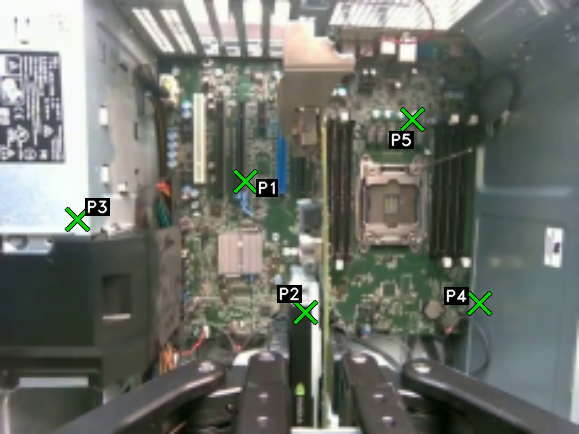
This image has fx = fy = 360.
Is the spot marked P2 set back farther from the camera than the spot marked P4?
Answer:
nope
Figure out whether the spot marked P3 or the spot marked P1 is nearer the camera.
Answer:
spot marked P3
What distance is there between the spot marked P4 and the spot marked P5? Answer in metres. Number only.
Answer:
0.205
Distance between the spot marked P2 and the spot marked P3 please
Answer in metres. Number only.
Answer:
0.167
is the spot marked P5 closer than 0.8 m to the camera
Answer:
yep
